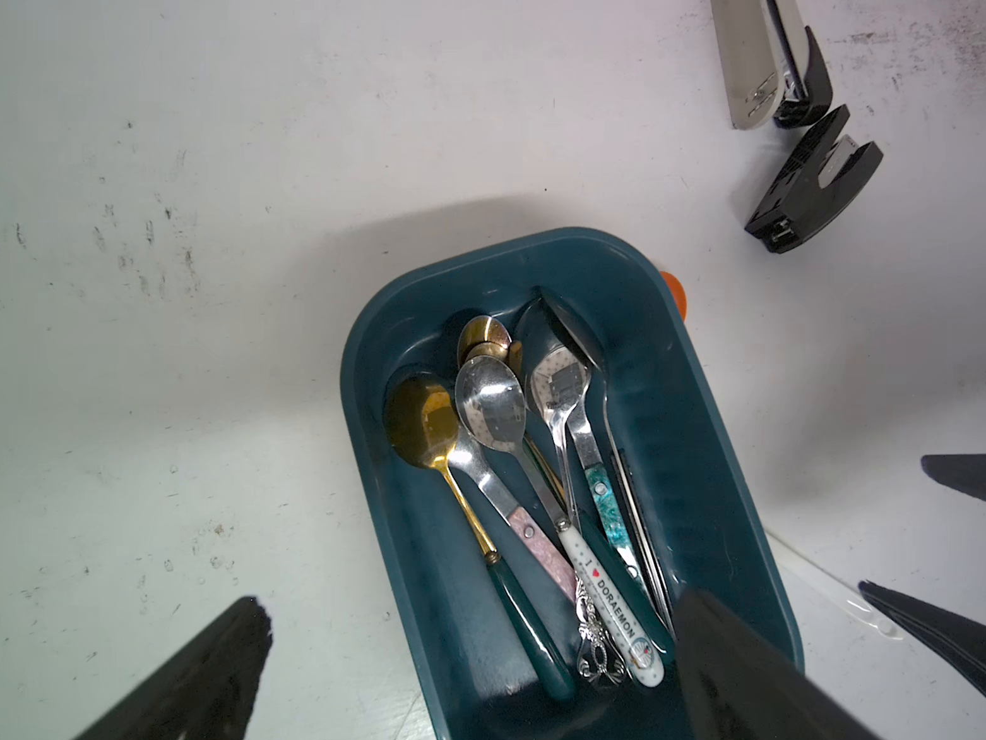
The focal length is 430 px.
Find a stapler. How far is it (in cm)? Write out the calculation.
Pixel: (825, 172)
Edge pixels: (763, 242), (852, 139)
Size in pixels = sqrt((852 - 763)^2 + (242 - 139)^2) = 136 px
True size: about 9.3 cm
Distance from the camera = focal length * true size / size in pixels = 430 * 9.3 / 136 = 29.4 cm
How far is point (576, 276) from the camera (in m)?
0.235
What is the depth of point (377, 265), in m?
0.259
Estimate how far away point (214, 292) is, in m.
0.242
